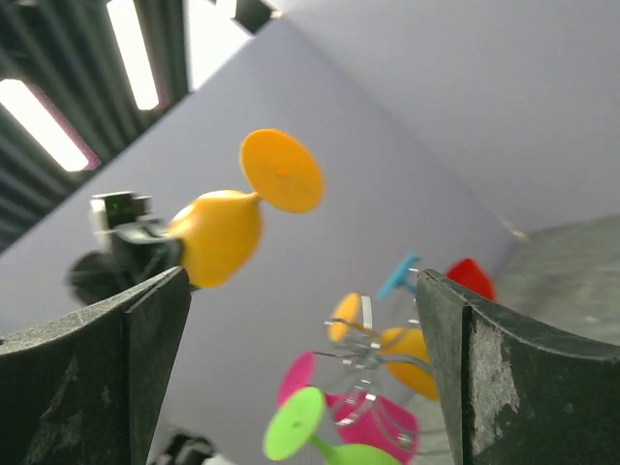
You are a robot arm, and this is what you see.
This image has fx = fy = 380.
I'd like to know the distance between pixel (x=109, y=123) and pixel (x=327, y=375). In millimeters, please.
3292 millimeters
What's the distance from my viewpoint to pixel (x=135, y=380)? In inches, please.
4.1 inches
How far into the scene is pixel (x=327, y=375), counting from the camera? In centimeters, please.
87.6 centimeters
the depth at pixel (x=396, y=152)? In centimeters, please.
100.5 centimeters
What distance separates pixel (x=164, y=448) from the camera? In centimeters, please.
59.4 centimeters
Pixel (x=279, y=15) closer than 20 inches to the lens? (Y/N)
N
